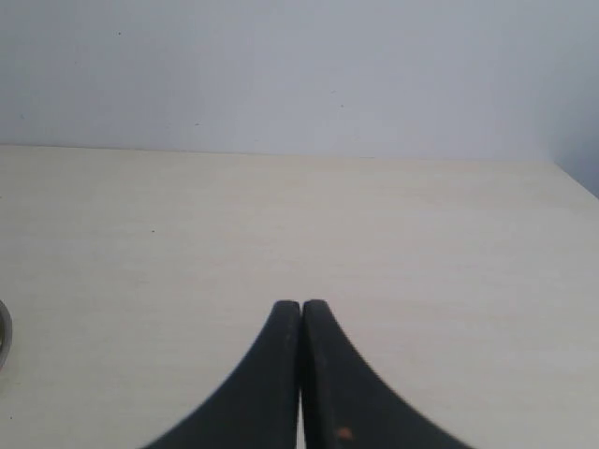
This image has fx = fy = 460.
Are the camera and the surface at <423, 344> separated by more than 0.2 metres?
Yes
Relative to the surface at <30, 285>, how far back does the surface at <136, 214> sit in meters? Tell me briefly.
That's about 0.108 metres.
If I'm looking through this camera, how far away is the surface at <428, 336> in meters? Tell me briefly.
Approximately 0.376 metres.
Is the surface at <161, 415> further back in the scene than the surface at <250, 413>?
Yes
How far back from the lens is the surface at <408, 152> in meters? Tell me briefly.
Close to 0.679 metres.
